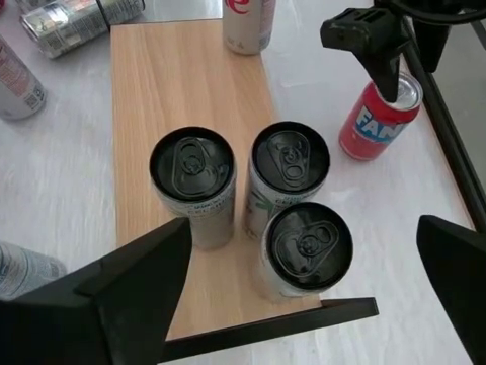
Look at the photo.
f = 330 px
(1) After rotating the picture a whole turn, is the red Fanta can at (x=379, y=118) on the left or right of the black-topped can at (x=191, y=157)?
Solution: right
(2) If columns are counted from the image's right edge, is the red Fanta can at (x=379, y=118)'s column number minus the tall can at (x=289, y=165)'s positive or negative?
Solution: negative
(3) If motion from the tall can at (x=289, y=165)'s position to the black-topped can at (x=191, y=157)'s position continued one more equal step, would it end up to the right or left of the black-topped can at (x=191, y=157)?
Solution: left
